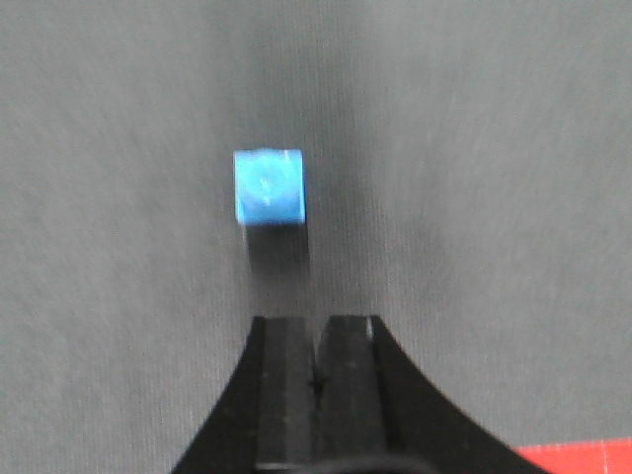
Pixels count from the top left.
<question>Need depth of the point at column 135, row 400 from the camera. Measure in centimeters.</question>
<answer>27.6 centimeters</answer>
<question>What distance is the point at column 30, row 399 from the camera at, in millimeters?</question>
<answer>272 millimeters</answer>
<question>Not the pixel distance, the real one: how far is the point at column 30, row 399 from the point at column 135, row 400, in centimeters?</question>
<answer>5.7 centimeters</answer>
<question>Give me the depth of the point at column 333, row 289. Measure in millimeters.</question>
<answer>293 millimeters</answer>
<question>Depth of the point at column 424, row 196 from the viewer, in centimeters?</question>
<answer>30.1 centimeters</answer>
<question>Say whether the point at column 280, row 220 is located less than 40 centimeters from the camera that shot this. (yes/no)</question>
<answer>yes</answer>
